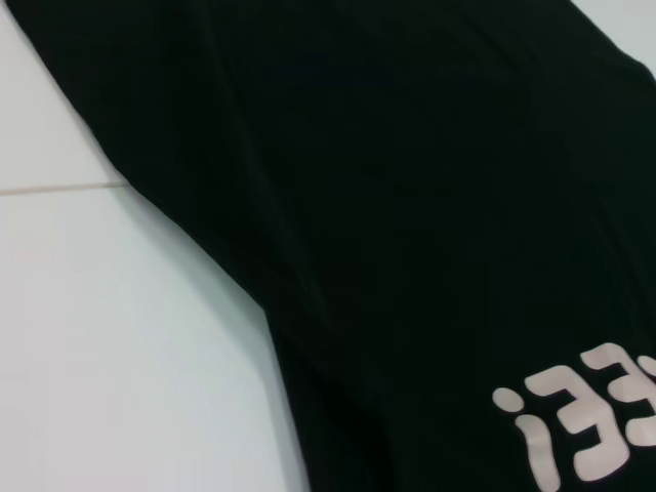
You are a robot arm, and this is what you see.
> In this picture, how far from the camera is the point at 190,432?
23.7 centimetres.
> Estimate depth: the point at 285,200.
32.8 centimetres.
> Distance of the point at 305,299 from the lens?
28.0 centimetres.
> How far is the point at 87,182 from where the picture was taken?
29.8 centimetres.
> Based on this photo, what's the distance between the point at 107,365 and the point at 458,148?
26.2 centimetres.
> The point at 484,202 from the point at 305,299, distance?
15.4 centimetres.
> If I'm looking through this camera, how far away is the point at 107,365?
24.4 centimetres.
> Need depth of the point at 458,148 from the camera.
40.7 centimetres.
